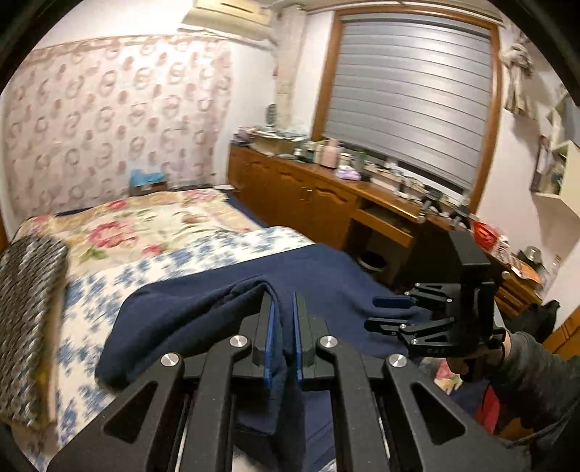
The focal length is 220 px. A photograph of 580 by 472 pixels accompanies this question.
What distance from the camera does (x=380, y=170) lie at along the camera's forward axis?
1.46m

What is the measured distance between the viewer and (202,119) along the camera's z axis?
171.1 cm

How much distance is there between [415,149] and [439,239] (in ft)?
3.17

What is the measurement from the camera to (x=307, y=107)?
177.9 centimetres

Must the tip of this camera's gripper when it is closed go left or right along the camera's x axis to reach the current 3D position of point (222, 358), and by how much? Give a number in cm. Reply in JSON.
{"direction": "left", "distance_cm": 2.2}

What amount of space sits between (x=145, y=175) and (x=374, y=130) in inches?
74.95

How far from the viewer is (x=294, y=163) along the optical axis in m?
1.59

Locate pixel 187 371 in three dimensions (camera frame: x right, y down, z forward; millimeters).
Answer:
(-35, 45, 65)

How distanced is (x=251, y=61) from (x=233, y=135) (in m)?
0.84

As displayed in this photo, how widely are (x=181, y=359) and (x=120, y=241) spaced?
978mm

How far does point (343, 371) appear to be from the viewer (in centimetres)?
6.3

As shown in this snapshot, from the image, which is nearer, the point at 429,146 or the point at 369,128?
the point at 429,146

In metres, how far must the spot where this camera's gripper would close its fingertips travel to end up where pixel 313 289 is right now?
0.23

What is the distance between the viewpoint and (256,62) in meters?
1.72

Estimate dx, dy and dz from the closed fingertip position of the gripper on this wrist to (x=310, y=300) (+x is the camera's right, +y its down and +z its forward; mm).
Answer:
(39, 49, 201)

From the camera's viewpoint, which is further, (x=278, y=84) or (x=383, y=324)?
(x=278, y=84)

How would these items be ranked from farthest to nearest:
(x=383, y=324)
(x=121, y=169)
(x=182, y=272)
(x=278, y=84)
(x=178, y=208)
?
(x=278, y=84) > (x=121, y=169) > (x=178, y=208) > (x=182, y=272) > (x=383, y=324)

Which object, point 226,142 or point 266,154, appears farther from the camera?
point 226,142

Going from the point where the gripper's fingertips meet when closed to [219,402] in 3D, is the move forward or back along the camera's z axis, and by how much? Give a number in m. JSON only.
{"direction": "back", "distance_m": 0.080}

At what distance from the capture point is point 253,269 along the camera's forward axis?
373mm

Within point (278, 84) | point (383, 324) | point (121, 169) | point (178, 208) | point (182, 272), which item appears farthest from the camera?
point (278, 84)

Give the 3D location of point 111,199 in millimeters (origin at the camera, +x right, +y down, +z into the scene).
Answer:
(-1499, -387, 1476)

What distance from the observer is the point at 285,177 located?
1620 mm

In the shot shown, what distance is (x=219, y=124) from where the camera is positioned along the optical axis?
6.095 feet

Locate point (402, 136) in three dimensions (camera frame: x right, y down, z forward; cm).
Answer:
(84.8, -78.1, 132.4)

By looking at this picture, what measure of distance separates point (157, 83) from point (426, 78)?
2090 mm

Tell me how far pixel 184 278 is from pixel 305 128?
1.93 metres
